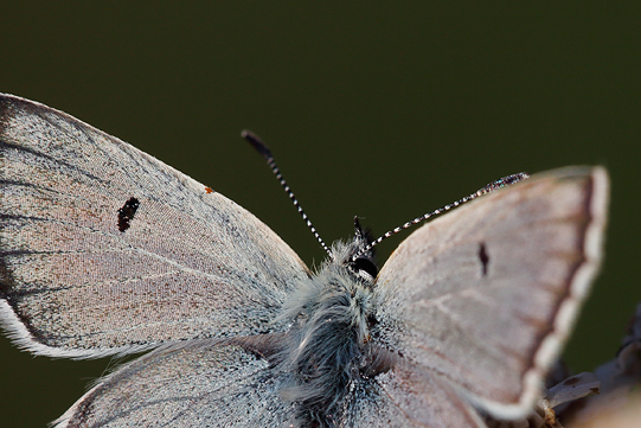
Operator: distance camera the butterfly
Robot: Roughly 4.7 centimetres.
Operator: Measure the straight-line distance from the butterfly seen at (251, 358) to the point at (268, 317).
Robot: Roughly 0.2 centimetres.
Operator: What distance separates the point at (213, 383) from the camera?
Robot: Roughly 4.7 centimetres.
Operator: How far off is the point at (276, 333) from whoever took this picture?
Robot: Roughly 4.8 centimetres.
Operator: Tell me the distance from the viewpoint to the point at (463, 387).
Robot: Roughly 3.9 centimetres.
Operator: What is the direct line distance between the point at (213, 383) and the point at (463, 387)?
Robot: Roughly 1.1 centimetres.
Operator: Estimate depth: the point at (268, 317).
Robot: Roughly 4.8 centimetres.
